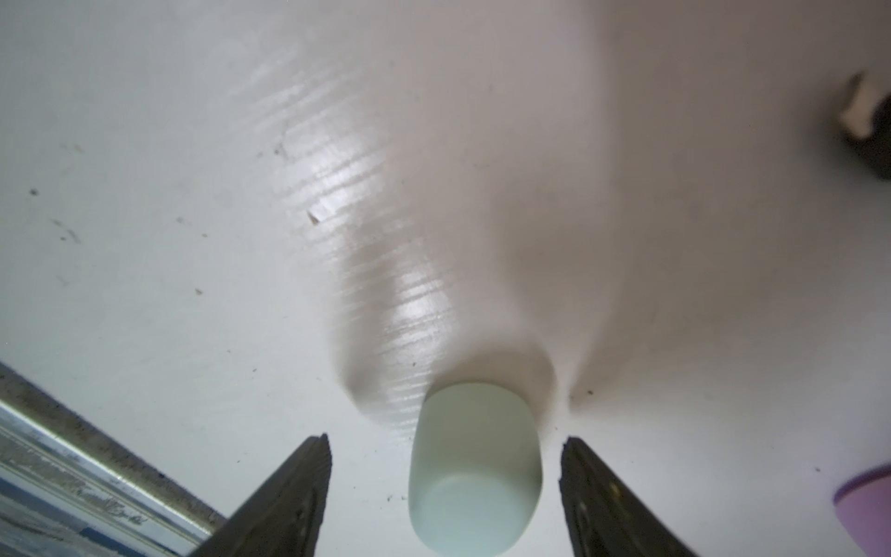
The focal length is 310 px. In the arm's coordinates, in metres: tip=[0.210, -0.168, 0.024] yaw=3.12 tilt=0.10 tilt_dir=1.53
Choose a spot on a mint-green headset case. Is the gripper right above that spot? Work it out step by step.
Mint-green headset case: pixel (474, 462)
Spot straight below the gripper: (444, 453)
Error right in the image ≈ 0.009 m
Error up in the image ≈ 0.009 m, after correcting for the viewing angle (in raw pixels, the point is below the landing spot)
Image right, in the arm's axes = (cos(yaw), sin(yaw)) = (cos(3.12), sin(3.12)) = (-1.000, 0.022)
Image up, in the arm's axes = (-sin(yaw), cos(yaw)) = (-0.022, -1.000)
Move = error right × image right + error up × image up = 0.009 × (-1.000, 0.022) + 0.009 × (-0.022, -1.000) = (-0.009, -0.009) m
New position = tip + move = (0.210, -0.168) + (-0.009, -0.009) = (0.201, -0.177) m
Length of the move = √((-0.009)² + (-0.009)²) = 0.013 m
Lined up (within 0.02 m)? 0.013 < 0.02, so yes
